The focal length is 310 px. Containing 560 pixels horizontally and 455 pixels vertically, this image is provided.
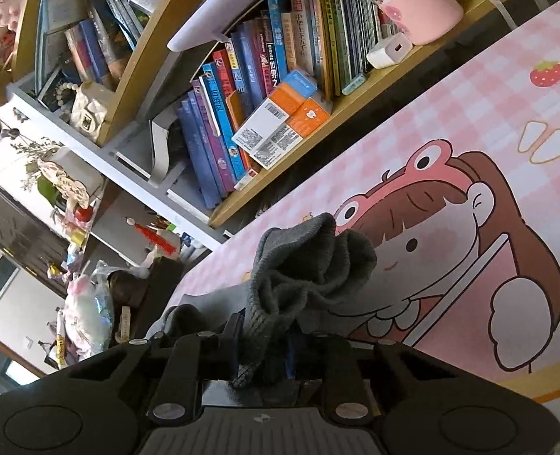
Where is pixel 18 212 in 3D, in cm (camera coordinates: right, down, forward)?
(-157.6, -12.4, 138.7)

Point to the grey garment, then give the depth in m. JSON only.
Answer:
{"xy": [304, 278], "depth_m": 0.136}

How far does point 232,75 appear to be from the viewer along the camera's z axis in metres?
0.46

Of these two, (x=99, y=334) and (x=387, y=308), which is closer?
(x=387, y=308)

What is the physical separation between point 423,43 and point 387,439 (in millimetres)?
379

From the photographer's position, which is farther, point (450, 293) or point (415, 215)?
point (415, 215)

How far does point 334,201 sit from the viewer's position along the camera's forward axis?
13.23 inches

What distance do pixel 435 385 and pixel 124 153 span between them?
66.8 centimetres

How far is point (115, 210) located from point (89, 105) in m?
0.54

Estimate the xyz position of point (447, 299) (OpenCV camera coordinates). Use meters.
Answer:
(0.092, 0.037, 0.147)

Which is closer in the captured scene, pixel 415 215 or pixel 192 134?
pixel 415 215

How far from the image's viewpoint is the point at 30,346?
6.189ft

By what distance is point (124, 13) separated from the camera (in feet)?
1.28

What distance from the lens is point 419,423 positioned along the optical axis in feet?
0.16

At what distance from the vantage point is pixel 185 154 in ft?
2.03

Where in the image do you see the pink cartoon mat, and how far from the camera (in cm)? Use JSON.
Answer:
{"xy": [478, 186], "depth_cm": 17.3}

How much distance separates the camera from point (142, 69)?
43.1 cm

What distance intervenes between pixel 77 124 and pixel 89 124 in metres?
0.04

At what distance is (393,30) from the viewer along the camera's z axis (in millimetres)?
341
